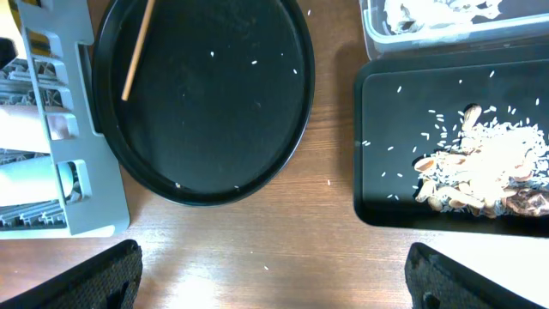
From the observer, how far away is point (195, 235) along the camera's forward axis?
0.45 m

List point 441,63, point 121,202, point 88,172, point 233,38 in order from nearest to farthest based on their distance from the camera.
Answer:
point 441,63
point 233,38
point 88,172
point 121,202

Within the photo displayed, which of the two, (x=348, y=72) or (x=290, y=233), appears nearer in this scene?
(x=348, y=72)

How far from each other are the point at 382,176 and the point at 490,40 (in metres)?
0.19

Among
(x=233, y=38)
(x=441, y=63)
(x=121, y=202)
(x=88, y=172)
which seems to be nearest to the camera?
(x=441, y=63)

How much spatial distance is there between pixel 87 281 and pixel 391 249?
0.37 m

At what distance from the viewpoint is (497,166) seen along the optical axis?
1.015ft

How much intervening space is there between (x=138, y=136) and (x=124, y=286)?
42.2cm

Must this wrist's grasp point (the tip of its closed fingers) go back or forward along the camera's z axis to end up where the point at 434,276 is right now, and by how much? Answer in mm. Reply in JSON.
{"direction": "back", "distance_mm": 17}

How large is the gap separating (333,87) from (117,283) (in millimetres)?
328

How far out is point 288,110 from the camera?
0.38 meters

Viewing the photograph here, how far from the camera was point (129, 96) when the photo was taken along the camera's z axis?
45.7cm

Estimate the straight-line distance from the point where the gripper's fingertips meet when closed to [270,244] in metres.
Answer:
0.33

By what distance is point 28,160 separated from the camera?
0.42 metres

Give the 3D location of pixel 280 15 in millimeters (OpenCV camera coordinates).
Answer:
(11, -180, 363)

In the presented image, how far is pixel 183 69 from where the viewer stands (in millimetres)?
419

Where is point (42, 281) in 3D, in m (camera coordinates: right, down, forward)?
(-0.491, 0.273, 0.590)

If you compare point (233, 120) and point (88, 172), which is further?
point (88, 172)

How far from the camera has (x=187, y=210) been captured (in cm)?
45.2

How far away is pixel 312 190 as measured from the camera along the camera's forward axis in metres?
0.38

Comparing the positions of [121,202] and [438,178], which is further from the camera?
[121,202]

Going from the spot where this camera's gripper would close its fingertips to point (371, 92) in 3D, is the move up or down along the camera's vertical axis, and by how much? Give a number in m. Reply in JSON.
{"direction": "up", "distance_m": 0.111}

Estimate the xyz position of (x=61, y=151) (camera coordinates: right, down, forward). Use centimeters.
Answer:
(-30.5, -0.4, 39.9)

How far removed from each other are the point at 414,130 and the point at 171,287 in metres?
0.46

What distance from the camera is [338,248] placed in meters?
0.38

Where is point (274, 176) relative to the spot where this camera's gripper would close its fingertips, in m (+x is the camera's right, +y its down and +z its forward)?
(0.004, -0.005, 0.283)

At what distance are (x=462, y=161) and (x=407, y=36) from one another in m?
0.16
